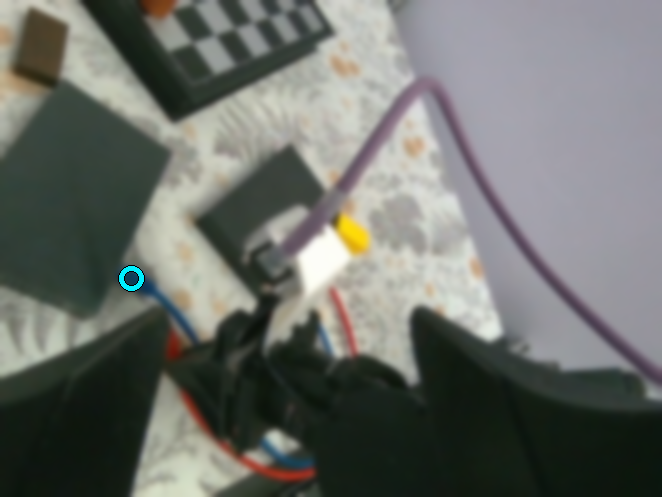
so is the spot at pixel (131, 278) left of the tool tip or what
Yes.

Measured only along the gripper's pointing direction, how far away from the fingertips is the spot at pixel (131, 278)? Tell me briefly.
Still 119 mm.

